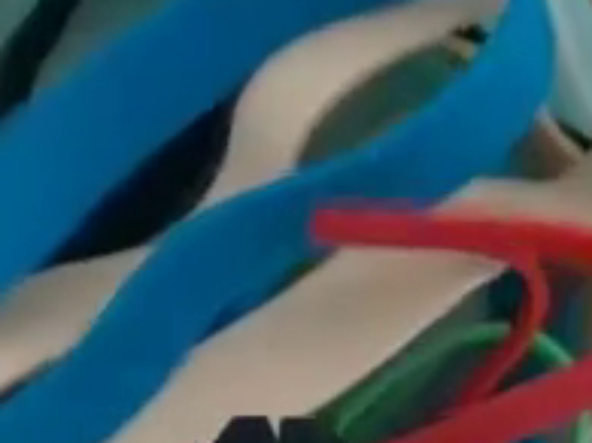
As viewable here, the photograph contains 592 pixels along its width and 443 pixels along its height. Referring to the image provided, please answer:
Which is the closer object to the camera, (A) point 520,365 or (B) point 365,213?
(B) point 365,213

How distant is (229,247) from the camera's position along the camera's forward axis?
0.113m

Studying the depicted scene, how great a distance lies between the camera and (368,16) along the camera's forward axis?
4.93 inches

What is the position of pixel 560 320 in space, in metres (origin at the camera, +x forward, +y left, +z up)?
(0.140, -0.036, -0.014)

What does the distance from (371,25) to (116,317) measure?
48 millimetres

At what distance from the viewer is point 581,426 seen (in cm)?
14.0

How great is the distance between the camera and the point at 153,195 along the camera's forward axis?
0.131 meters

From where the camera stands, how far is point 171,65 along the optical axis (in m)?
0.123

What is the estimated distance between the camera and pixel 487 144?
0.111 m

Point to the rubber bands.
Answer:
(107,256)

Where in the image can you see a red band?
(532, 314)

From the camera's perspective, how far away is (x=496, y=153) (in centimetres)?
11.3

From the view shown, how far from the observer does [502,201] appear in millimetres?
126

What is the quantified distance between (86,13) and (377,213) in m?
0.070

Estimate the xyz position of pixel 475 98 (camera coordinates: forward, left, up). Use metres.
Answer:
(0.108, -0.018, 0.013)

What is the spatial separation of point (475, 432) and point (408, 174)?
0.029 m
